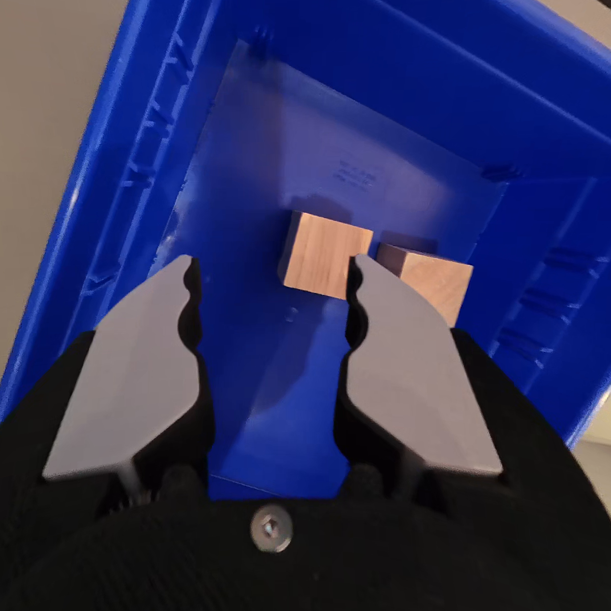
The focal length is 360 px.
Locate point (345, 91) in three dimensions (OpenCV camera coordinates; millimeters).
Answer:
(21, -121, 194)

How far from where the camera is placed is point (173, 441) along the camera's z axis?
0.069m

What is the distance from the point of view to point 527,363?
18.7cm

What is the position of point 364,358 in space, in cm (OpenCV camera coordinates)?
(1.3, 1.1, 8.6)

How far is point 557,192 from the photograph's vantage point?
0.653 feet

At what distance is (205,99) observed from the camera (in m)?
0.169

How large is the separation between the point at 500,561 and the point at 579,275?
6.60 inches

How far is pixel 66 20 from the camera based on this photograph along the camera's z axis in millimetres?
164

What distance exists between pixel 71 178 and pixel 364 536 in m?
0.116

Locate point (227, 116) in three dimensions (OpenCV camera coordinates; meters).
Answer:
(-0.045, -0.107, 0.190)

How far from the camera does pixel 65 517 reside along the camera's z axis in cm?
5.5

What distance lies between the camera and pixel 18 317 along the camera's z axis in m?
0.206

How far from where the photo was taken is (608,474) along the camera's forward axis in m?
0.322

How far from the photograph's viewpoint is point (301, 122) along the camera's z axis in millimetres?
198

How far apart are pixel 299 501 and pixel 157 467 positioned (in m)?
0.029

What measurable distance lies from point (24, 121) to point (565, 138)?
0.269m

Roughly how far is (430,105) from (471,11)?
6.5cm

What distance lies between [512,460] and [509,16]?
0.421 ft
